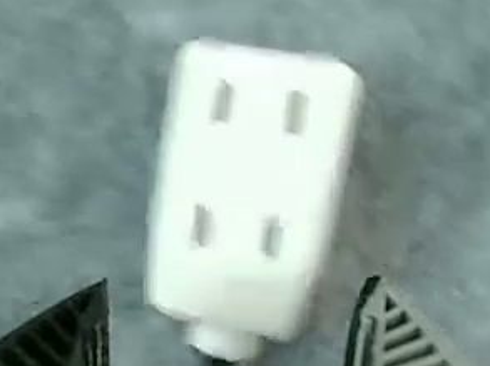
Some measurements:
Give the true size of the outlet socket along its longest axis. [inches]
=> Approx. 1.9 in
What's the outlet socket's width (inches)?
=> Approx. 1.2 in
Tell me the distance from the camera to the outlet socket. [inches]
=> Approx. 4.9 in
